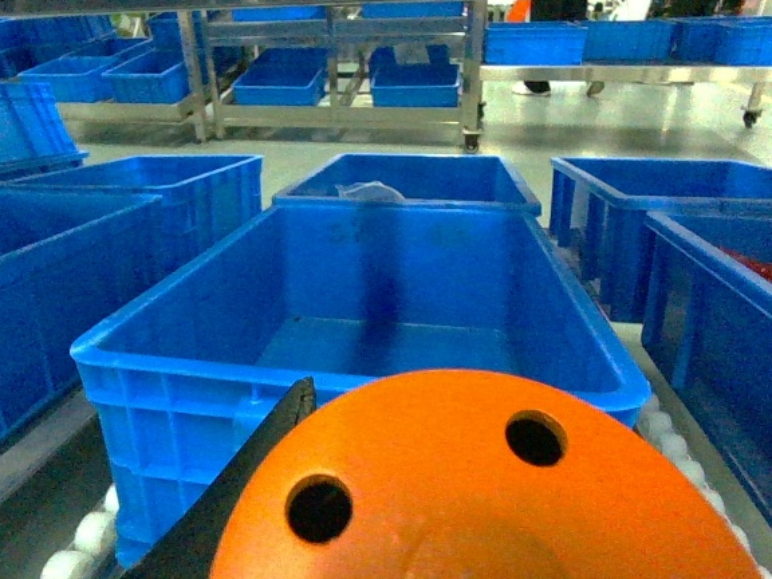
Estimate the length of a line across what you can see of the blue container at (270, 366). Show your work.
Real size: about 36.1 cm
Edge pixels: (100, 414), (577, 280)
Apparent size = sqrt((577 - 100)^2 + (414 - 280)^2) = 495 px
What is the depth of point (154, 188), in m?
0.783
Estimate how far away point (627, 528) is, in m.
0.061
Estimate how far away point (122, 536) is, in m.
0.356
